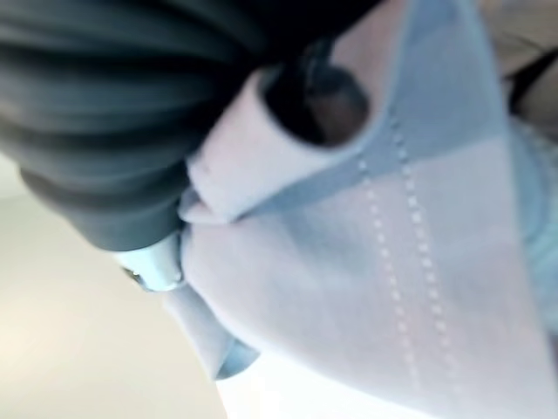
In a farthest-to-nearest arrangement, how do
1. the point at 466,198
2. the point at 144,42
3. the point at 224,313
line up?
the point at 224,313
the point at 466,198
the point at 144,42

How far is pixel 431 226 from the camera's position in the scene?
78 millimetres

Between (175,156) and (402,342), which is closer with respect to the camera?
(175,156)

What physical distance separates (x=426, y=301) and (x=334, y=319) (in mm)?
34

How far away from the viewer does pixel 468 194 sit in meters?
0.075

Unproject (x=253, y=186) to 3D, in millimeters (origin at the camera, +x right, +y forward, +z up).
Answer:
(-3, 68, 9)

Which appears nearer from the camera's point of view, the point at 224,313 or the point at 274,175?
the point at 274,175

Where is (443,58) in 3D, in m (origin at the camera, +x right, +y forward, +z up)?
(0.040, 0.062, 0.037)

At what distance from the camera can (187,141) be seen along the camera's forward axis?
0.066m

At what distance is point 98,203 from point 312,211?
0.196 ft

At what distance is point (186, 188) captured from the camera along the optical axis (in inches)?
3.17

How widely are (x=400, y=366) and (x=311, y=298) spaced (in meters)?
0.061

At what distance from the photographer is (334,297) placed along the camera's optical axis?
90 mm

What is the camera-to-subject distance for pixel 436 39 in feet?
0.198

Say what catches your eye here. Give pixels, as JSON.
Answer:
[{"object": "grey garment", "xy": [419, 262]}]

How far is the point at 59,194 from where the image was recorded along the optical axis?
76 mm

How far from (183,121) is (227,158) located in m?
0.014

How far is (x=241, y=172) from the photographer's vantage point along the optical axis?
0.216ft
